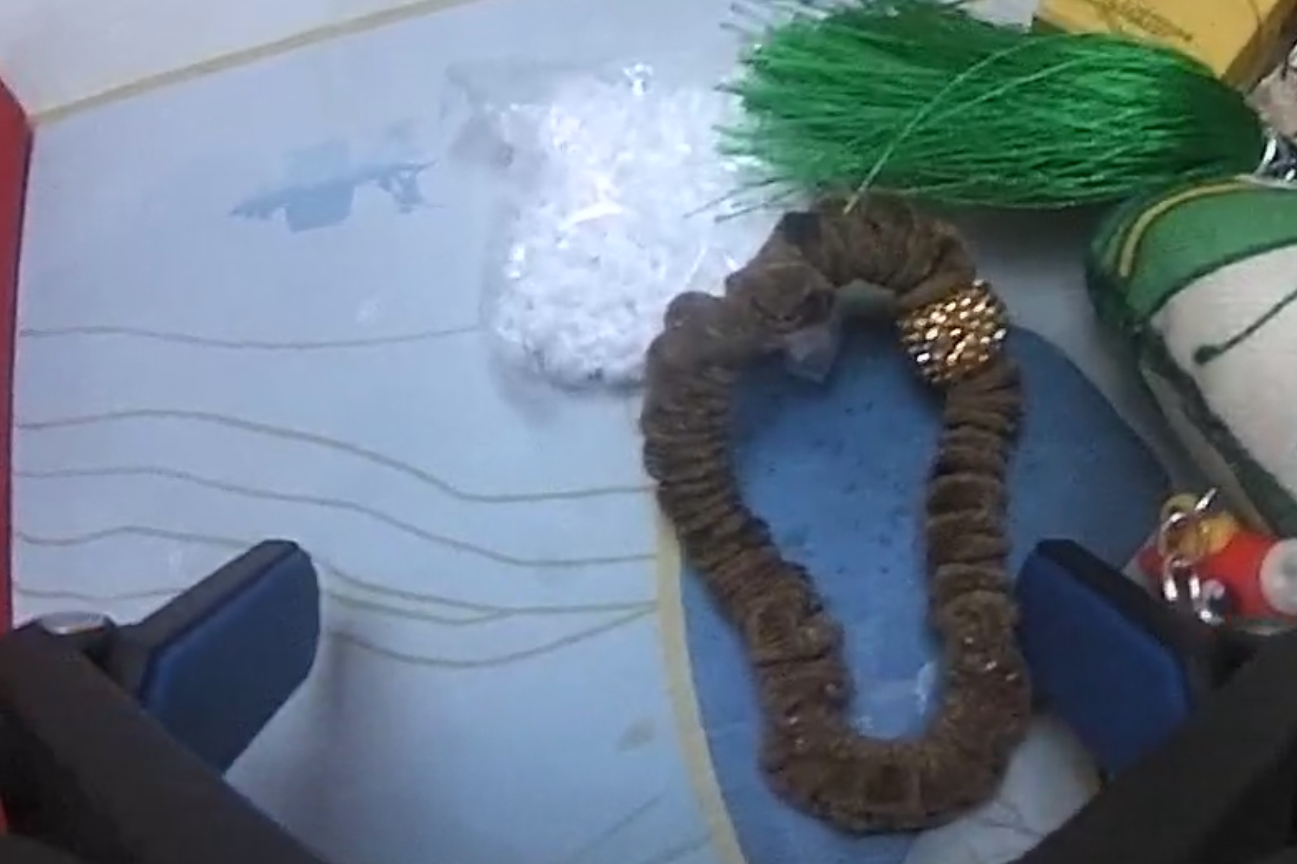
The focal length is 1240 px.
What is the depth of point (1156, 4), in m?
0.17
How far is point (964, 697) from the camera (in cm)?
14.6
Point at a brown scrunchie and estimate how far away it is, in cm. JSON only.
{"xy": [863, 781], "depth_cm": 14.2}
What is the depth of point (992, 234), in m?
0.19
